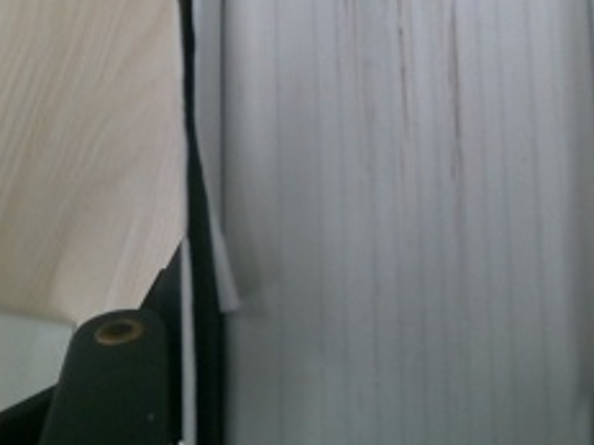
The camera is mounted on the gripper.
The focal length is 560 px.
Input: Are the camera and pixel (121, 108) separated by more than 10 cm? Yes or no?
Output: Yes
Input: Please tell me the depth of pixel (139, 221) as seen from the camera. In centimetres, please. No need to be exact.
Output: 26 cm
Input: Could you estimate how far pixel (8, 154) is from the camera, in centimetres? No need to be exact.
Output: 27 cm
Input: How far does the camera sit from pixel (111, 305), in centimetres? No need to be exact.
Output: 26 cm
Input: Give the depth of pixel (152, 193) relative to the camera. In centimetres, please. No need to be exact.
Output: 26 cm
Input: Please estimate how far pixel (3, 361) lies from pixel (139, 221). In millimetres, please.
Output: 87 mm
